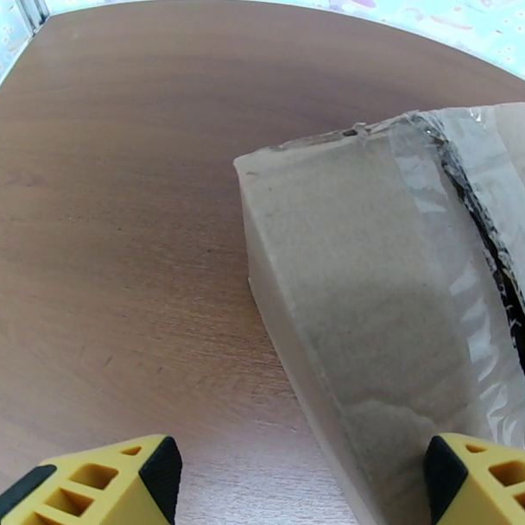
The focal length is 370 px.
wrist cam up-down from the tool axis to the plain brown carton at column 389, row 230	Up 48 mm.
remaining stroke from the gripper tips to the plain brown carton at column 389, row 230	36 mm.
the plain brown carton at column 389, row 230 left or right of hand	Right.
